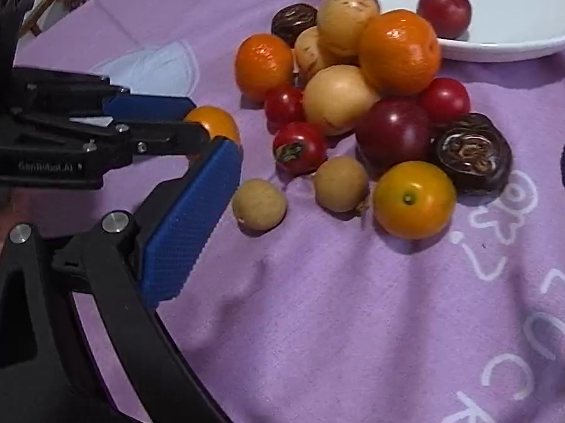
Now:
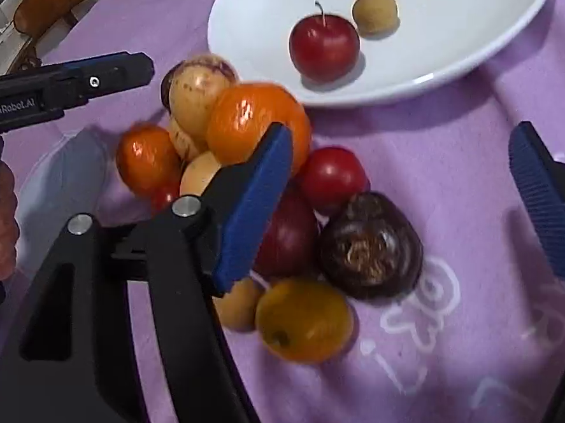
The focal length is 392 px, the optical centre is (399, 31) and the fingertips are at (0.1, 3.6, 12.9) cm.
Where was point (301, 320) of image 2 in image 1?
[425, 184]
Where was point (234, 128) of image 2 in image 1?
[393, 38]
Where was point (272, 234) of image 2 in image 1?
[397, 129]
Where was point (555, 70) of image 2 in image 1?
out of view
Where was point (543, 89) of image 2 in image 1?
out of view
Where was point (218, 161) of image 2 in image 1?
[360, 67]
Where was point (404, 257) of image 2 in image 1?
[501, 162]
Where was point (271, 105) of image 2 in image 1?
[420, 32]
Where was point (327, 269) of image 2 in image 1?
[441, 160]
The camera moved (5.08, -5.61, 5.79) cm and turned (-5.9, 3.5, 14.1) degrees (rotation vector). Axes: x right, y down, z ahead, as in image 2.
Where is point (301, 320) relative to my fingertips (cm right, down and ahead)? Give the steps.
Same point in image 1: (425, 184)
Lens distortion: too large to triangulate
Depth ≈ 10.7 cm
Right of the camera ≈ -3.5 cm
Down from the camera ≈ 10.2 cm
Offset = (right, down, depth) − fingertips = (-3.5, 10.2, 10.7) − (0.1, 3.6, 12.9) = (-3.6, 6.6, -2.2) cm
Between the fingers? no
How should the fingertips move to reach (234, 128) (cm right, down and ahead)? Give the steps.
Same point in image 1: (393, 38)
Lens distortion: too large to triangulate
Depth ≈ 15.0 cm
Right of the camera ≈ -6.9 cm
Down from the camera ≈ 4.1 cm
Offset = (right, down, depth) − fingertips = (-6.9, 4.1, 15.0) − (0.1, 3.6, 12.9) = (-7.0, 0.5, 2.1) cm
Between the fingers? no
